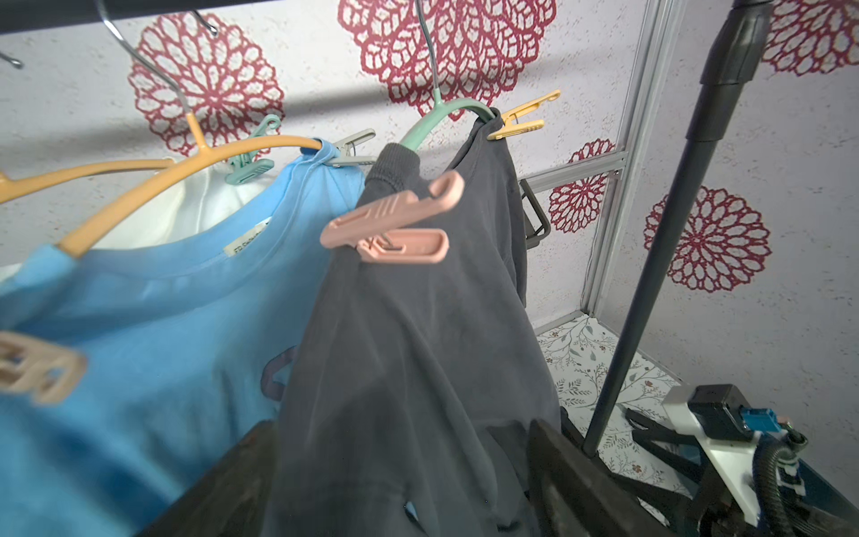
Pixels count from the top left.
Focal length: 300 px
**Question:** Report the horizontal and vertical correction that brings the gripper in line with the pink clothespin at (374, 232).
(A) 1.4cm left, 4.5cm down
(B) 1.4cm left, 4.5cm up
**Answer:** (B) 1.4cm left, 4.5cm up

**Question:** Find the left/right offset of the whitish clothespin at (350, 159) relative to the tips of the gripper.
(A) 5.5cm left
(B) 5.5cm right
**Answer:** (A) 5.5cm left

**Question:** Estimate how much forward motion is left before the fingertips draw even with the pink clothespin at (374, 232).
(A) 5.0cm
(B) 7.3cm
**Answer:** (A) 5.0cm

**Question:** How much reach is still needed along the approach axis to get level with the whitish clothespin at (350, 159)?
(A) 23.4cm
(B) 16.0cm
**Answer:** (A) 23.4cm

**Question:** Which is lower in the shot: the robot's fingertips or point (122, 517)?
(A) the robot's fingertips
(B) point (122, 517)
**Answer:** (B) point (122, 517)

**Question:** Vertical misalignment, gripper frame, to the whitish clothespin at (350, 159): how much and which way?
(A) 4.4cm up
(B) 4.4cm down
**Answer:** (A) 4.4cm up

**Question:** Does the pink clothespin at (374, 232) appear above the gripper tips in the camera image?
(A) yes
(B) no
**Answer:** (A) yes

